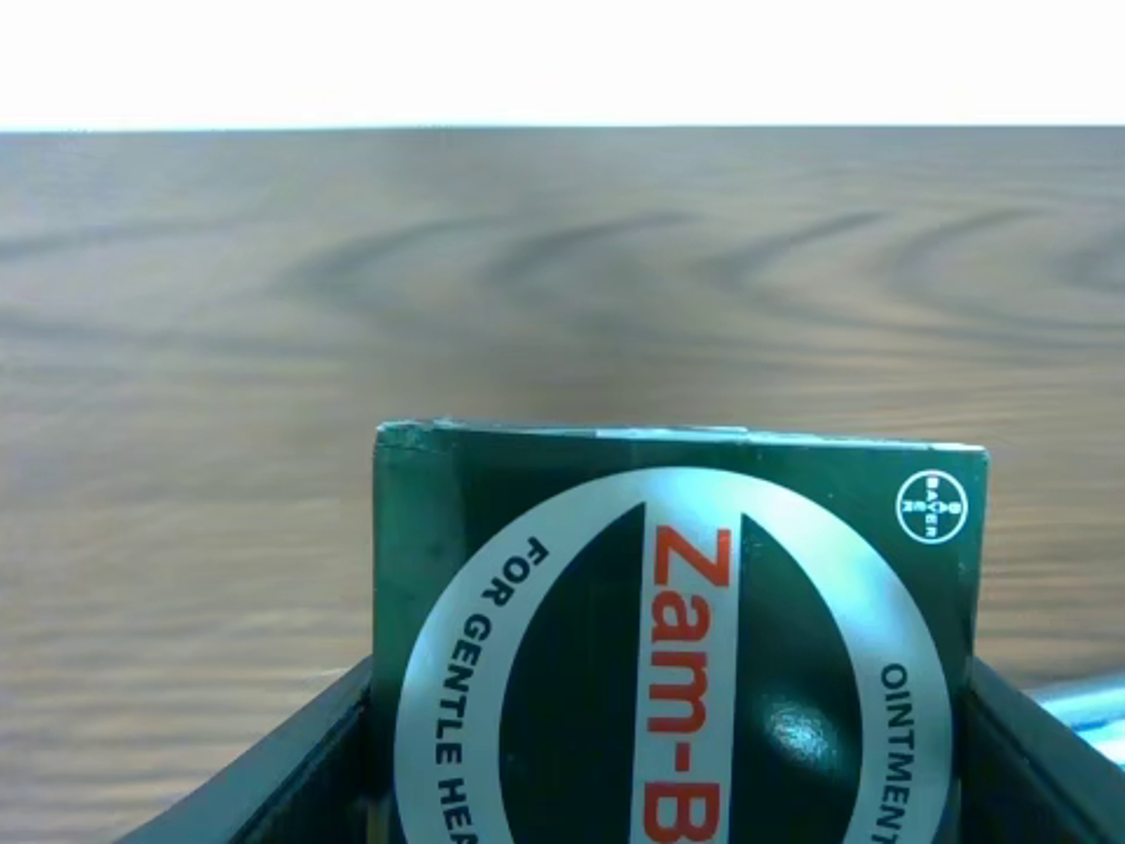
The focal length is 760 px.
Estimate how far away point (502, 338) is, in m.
0.36
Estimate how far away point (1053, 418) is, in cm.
37.7
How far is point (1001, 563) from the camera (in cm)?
34.6
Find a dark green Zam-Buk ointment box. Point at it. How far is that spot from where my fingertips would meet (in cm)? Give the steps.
Where the fingertips would meet: at (638, 693), depth ~ 9.5 cm
Dark green Zam-Buk ointment box: at (678, 599), depth ~ 7.3 cm
Forward = object depth - fingertip depth = 7.3 - 9.5 = -2.2 cm
Right of the fingertips ~ 0.4 cm
Down from the fingertips ~ -1.7 cm
Distance = sqrt(forward**2 + right**2 + down**2) = sqrt((-2.2)**2 + 0.4**2 + (-1.7)**2) = 2.8 cm
